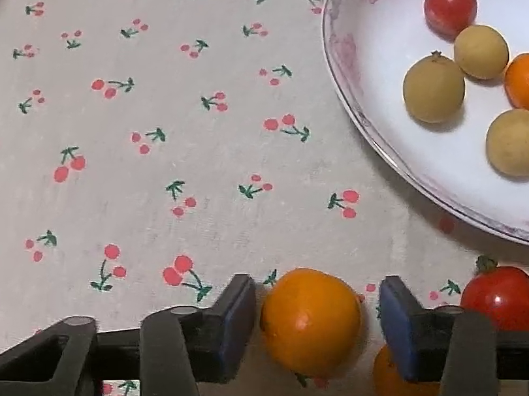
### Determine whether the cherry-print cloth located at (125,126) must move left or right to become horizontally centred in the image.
right

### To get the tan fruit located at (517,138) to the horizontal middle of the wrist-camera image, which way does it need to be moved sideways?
left

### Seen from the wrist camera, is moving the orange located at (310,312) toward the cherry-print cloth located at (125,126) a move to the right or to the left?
left

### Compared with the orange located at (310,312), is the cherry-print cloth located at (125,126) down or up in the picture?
up

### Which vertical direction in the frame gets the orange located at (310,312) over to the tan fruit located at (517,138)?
up

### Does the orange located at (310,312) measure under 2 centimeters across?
No.

